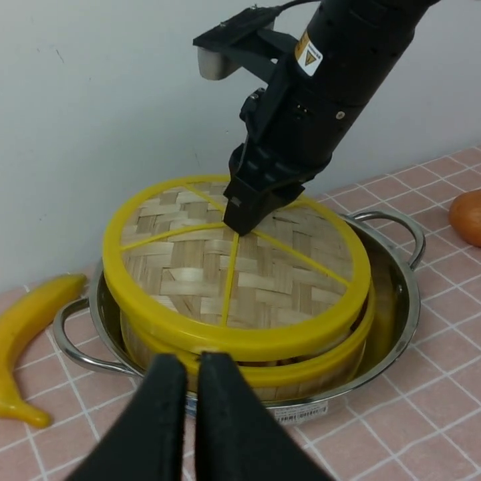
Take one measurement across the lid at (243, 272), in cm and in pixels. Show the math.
True size ≈ 20.8 cm
Edges: (104, 236), (362, 304)
Size in pixels = √((362 - 104)² + (304 - 236)²) = 267 px
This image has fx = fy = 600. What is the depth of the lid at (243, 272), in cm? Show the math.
Depth = focal length × true size / size in pixels = 600 × 20.8 / 267 = 46.7 cm
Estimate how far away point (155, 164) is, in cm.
62.8
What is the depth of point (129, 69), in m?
0.554
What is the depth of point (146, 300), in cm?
43.4
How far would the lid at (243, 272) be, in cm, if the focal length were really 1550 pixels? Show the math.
Depth = focal length × true size / size in pixels = 1550 × 20.8 / 267 = 120.7 cm
